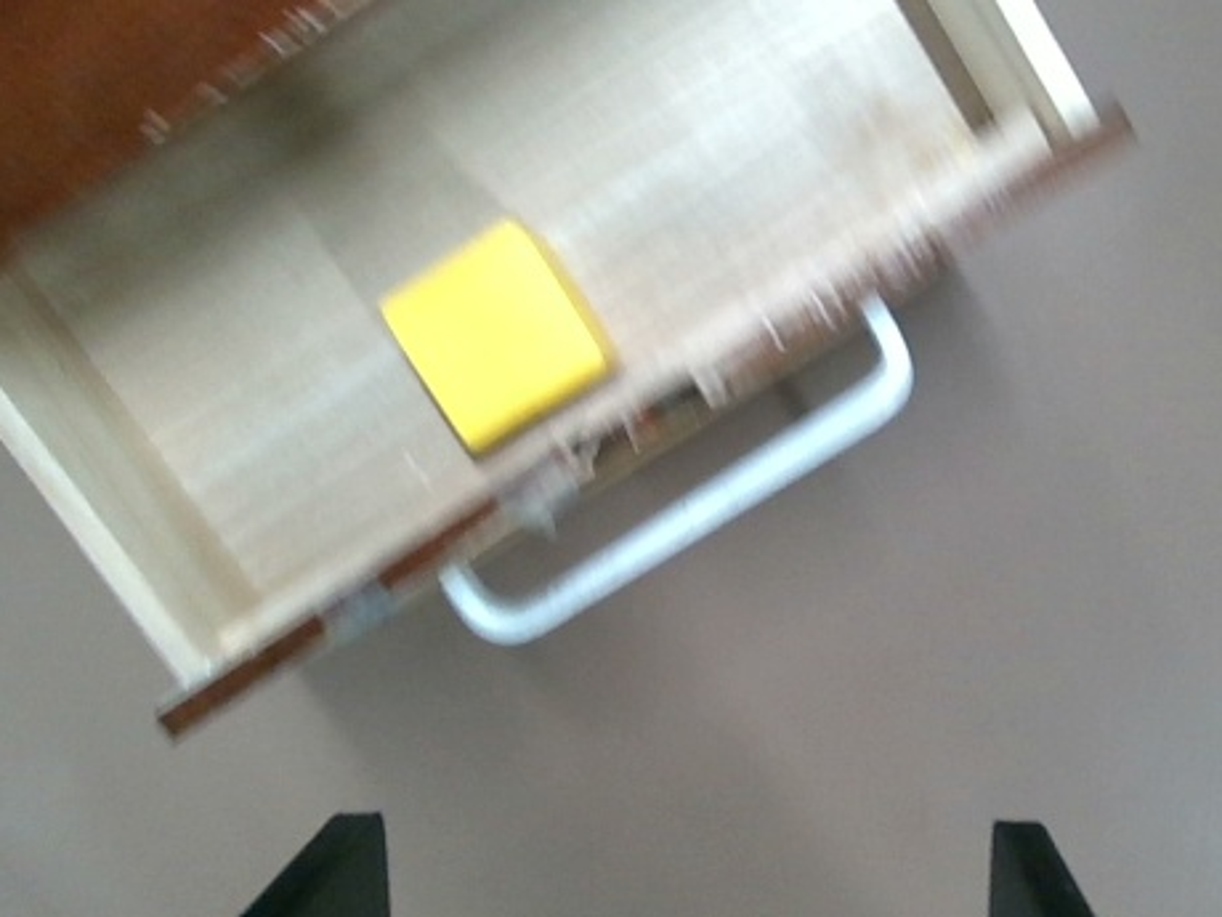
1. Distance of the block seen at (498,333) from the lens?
29.7 cm.
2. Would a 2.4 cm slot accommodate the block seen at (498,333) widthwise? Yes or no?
No.
